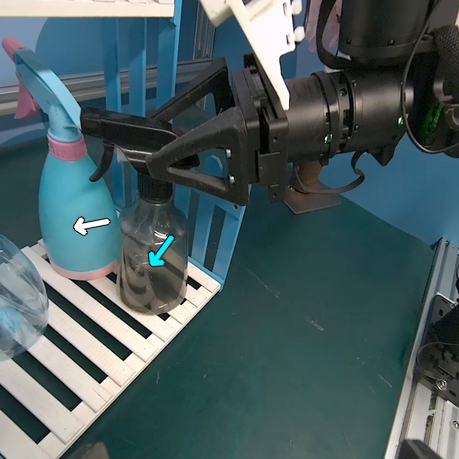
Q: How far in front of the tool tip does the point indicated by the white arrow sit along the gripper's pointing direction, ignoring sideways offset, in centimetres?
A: about 23 cm
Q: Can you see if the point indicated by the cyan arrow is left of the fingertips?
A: yep
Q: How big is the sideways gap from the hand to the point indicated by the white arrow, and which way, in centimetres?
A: 18 cm left
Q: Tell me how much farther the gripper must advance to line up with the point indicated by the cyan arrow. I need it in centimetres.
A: about 21 cm
